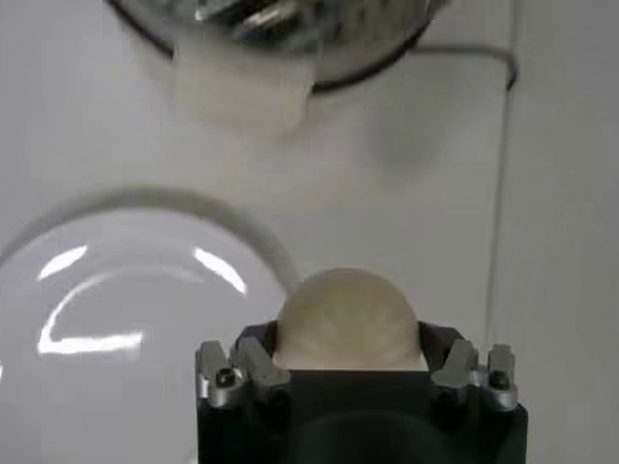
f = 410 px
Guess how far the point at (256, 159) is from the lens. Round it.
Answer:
Roughly 0.45 m from the viewpoint.
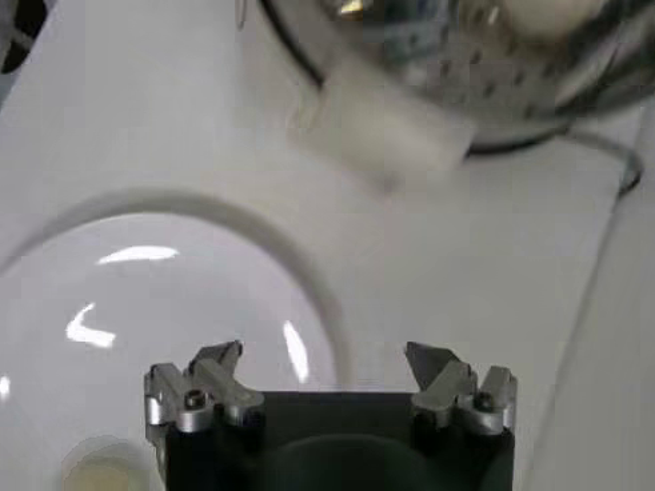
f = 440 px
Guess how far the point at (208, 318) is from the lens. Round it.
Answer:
Roughly 0.38 m from the viewpoint.
